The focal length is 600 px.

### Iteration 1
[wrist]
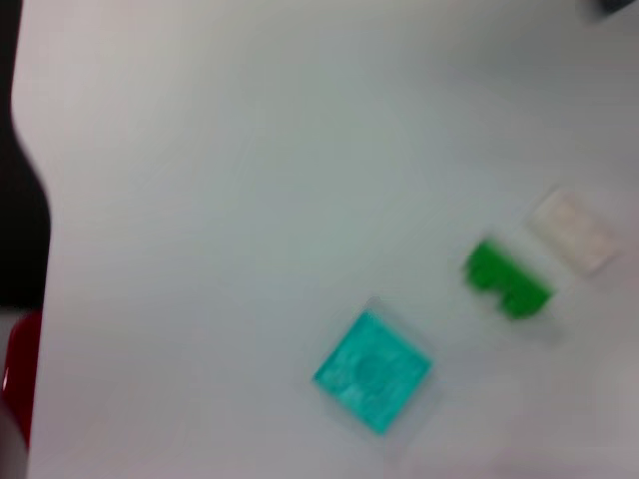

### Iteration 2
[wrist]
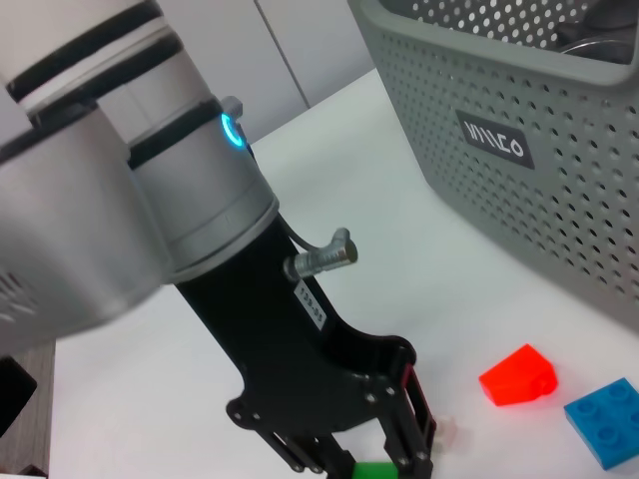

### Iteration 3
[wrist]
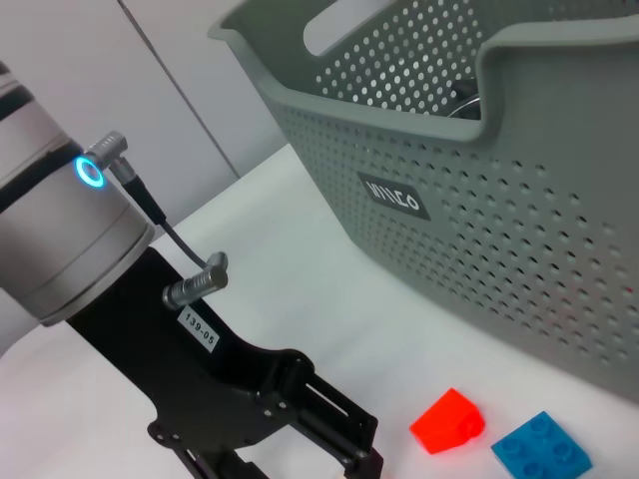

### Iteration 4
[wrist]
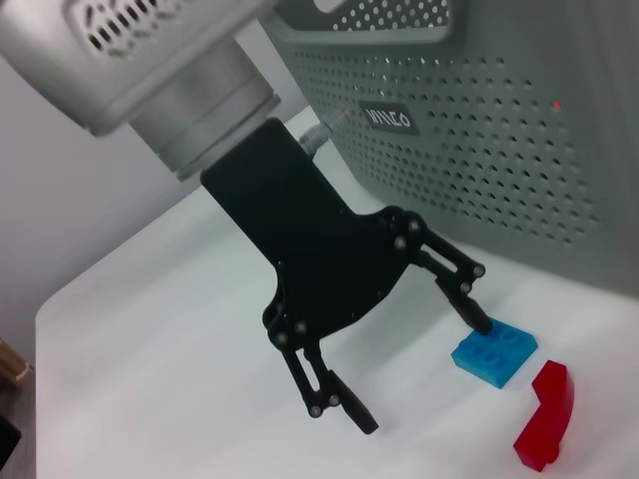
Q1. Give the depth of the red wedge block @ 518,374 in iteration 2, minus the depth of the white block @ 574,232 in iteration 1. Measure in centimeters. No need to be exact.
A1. 6 cm.

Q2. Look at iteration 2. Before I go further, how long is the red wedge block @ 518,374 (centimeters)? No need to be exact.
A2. 3 cm.

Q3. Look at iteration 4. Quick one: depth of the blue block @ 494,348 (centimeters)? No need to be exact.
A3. 31 cm.

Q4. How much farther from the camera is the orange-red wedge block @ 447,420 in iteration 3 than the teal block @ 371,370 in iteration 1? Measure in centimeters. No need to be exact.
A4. 8 cm.

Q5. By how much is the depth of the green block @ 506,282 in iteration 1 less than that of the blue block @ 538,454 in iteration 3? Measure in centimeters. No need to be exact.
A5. 5 cm.

